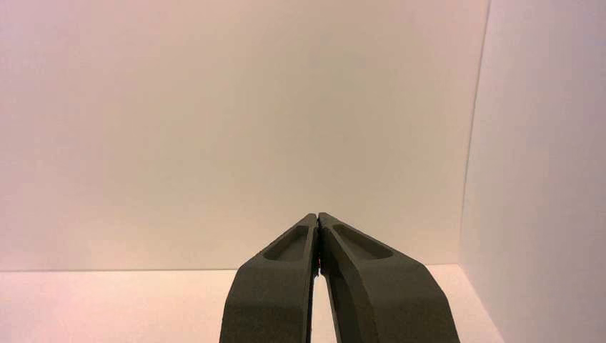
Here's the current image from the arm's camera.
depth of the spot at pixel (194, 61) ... 52.8 centimetres
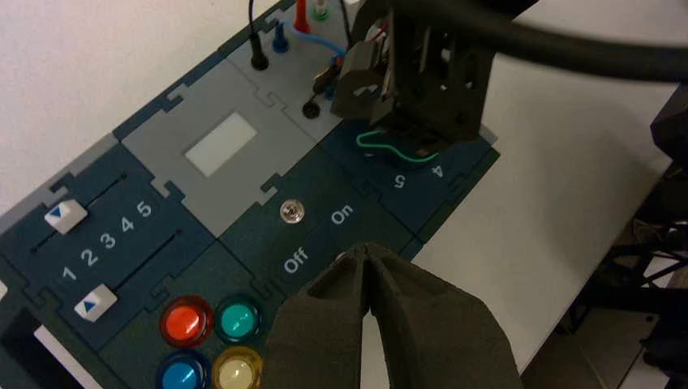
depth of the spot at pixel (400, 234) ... 26.0 centimetres
